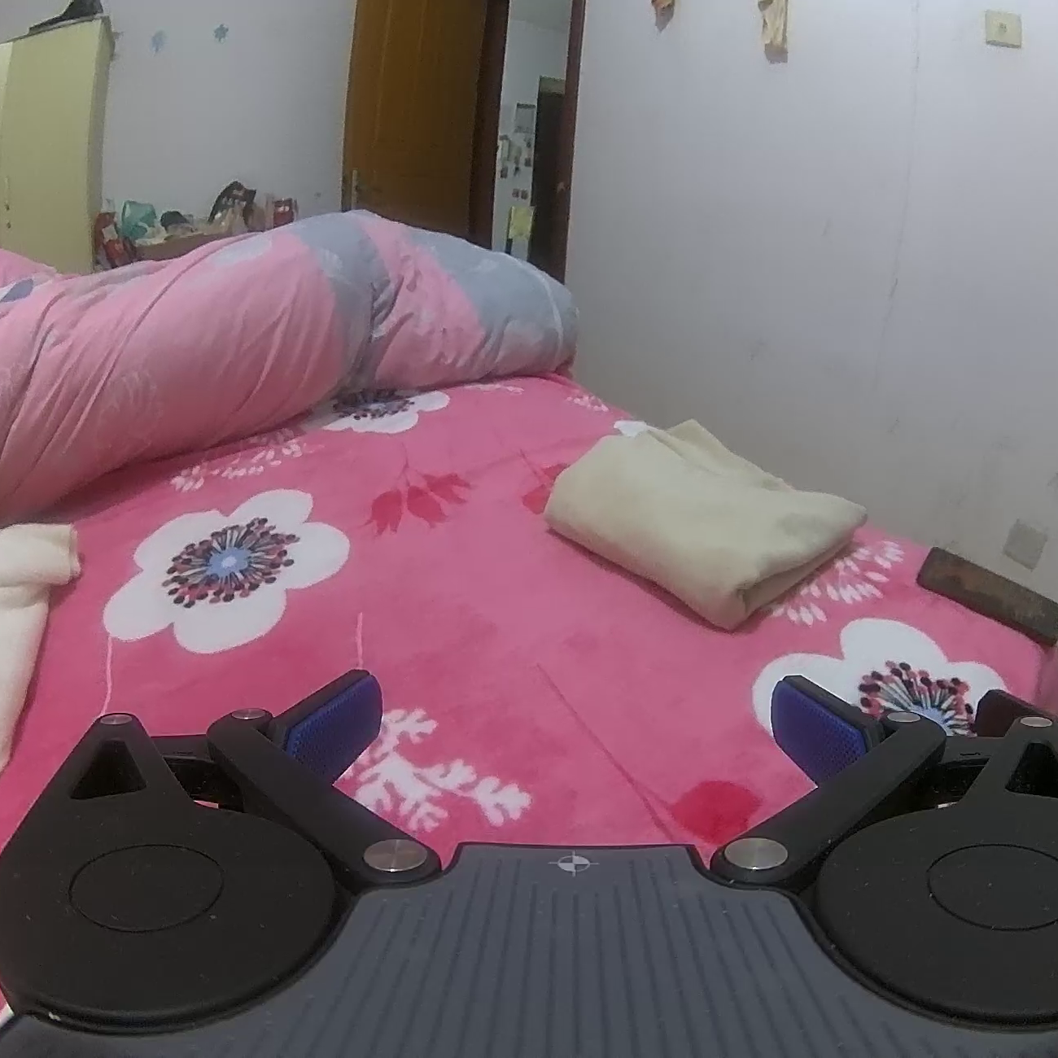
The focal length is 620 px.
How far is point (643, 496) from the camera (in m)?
0.525
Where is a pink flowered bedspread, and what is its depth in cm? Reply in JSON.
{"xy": [443, 619], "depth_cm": 45.1}
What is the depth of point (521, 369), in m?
1.000
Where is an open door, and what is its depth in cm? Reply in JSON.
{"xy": [420, 122], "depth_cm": 191.5}
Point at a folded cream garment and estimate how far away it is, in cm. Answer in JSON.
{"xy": [700, 513], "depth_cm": 50.6}
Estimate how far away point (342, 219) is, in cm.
78.1
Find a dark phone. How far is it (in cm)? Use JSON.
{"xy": [988, 594], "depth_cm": 49.2}
